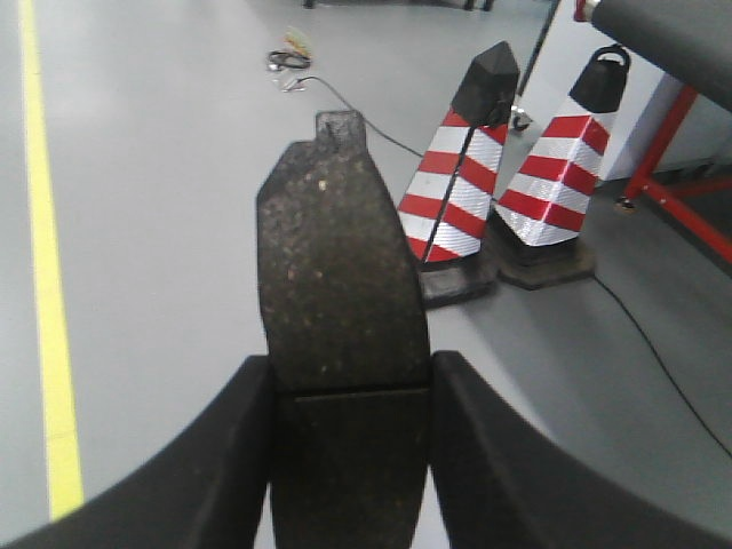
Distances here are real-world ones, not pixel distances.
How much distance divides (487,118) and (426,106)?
1212 mm

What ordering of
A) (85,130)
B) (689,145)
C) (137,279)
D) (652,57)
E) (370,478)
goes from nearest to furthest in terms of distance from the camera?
(370,478)
(652,57)
(137,279)
(85,130)
(689,145)

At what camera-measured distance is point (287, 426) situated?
0.121 m

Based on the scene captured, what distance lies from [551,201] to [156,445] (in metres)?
1.200

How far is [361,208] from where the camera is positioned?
0.125 m

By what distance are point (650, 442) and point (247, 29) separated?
2461 mm

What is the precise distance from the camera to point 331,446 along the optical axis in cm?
12.4

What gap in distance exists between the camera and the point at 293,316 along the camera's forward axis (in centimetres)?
11.9

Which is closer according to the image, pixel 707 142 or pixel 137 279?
pixel 137 279

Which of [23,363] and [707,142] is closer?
[23,363]

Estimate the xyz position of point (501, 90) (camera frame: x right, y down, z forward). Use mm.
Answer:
(342, -369, 1307)

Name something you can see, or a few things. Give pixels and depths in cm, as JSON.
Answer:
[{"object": "conveyor", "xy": [675, 34], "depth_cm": 122.5}]

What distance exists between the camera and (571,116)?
1.532m

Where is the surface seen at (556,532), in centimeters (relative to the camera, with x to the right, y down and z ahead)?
(2.4, 3.4, 6.8)

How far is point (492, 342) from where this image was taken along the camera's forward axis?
1520mm

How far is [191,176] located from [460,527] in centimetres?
184.2

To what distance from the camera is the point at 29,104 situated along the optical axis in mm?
2006

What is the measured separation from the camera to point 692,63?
118.5cm
